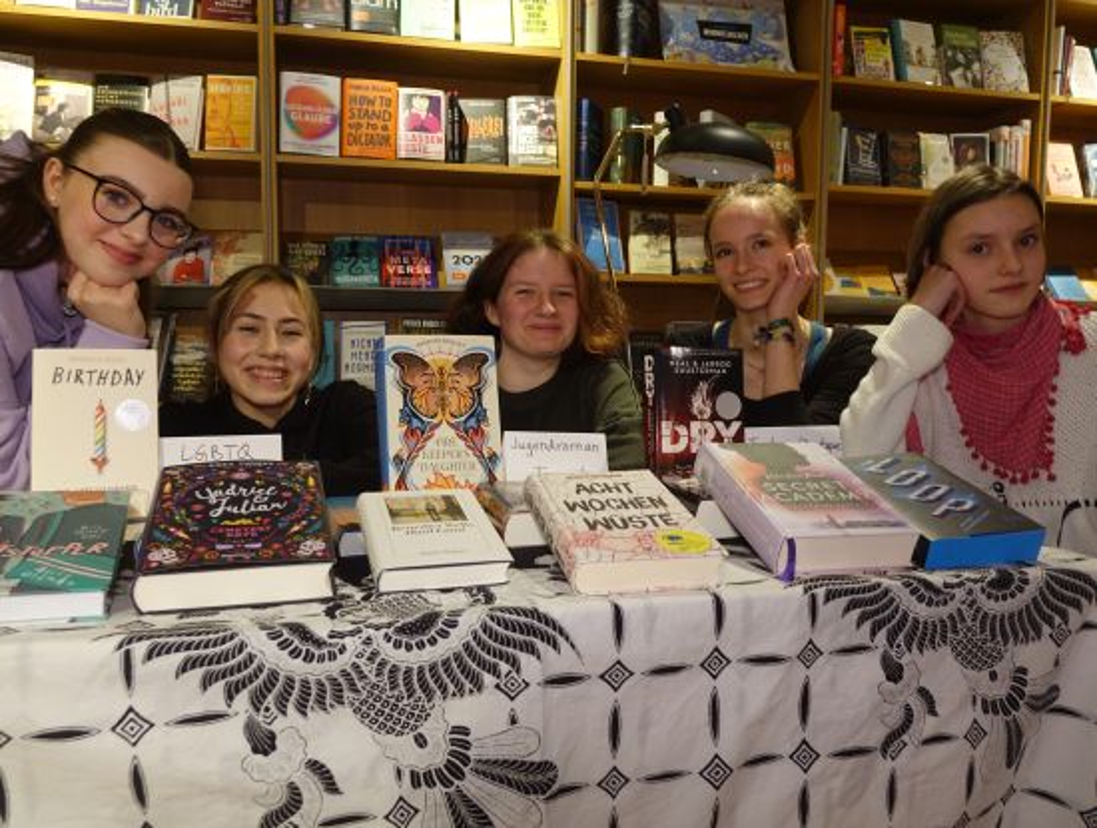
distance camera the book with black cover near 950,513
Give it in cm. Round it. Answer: 100 cm
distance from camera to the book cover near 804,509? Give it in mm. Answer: 975 mm
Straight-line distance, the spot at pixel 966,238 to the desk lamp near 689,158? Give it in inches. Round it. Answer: 15 in
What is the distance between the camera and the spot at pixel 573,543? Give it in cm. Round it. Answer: 91 cm
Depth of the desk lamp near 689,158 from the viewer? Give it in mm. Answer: 1591 mm
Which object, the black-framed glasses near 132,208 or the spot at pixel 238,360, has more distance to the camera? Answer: the spot at pixel 238,360
